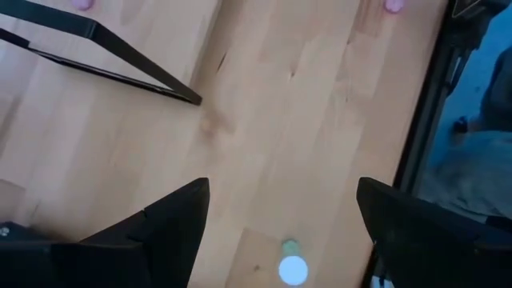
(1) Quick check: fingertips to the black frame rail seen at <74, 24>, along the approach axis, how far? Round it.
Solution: Around 6 centimetres forward.
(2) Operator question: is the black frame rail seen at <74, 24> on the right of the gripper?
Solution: no
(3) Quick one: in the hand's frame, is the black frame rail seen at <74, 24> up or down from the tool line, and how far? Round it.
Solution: It's 7 centimetres up.
